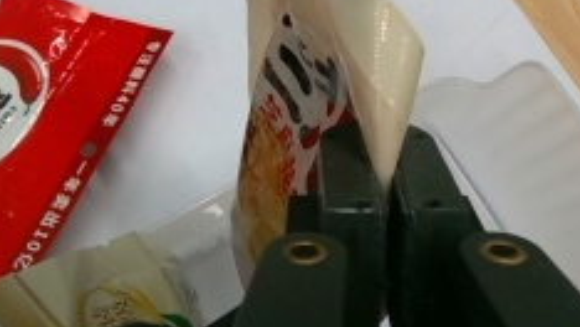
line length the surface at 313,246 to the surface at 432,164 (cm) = 2.9
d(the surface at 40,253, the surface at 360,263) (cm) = 20.0
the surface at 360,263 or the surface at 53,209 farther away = surface at 53,209
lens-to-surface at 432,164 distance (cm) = 9.1
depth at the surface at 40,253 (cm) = 24.2
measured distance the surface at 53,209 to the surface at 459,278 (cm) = 22.3
